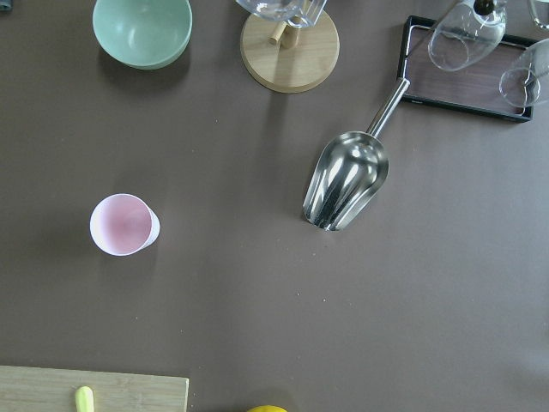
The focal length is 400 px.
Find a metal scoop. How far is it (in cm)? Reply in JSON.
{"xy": [352, 169], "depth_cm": 56.4}
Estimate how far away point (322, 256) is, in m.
0.579
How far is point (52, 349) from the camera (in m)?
0.547
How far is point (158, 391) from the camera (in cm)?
53.3
